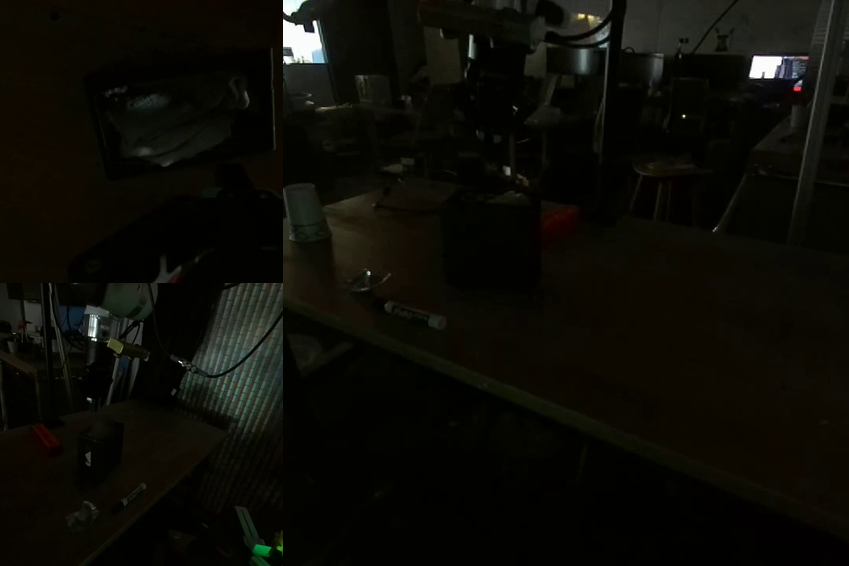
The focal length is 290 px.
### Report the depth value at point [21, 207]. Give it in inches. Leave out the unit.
15.0

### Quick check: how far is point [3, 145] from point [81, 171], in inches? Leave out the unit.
3.6

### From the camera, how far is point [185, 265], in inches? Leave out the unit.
4.5

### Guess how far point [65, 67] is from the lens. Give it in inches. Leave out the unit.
12.8

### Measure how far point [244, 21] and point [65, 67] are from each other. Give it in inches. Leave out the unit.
8.0

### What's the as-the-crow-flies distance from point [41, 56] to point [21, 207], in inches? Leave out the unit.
7.4

